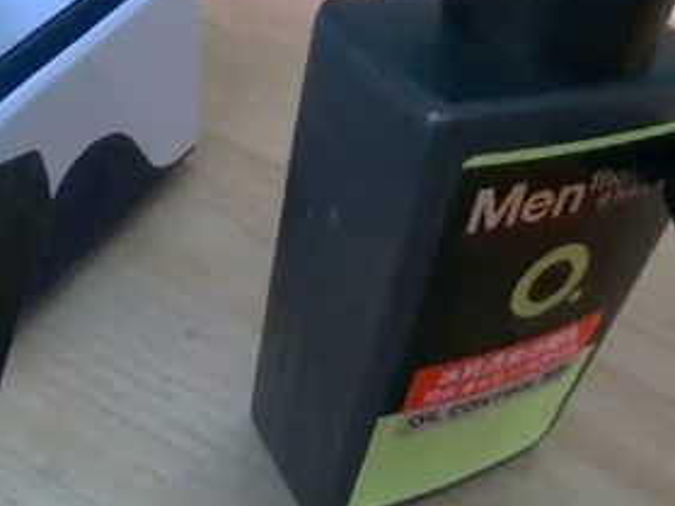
depth reading for the surface at (441, 429) ... 144 mm
closer to camera (the surface at (402, 144) vs the surface at (625, 366)) ... The surface at (402, 144)
the surface at (625, 366) distance from the surface at (110, 374) ... 127 mm
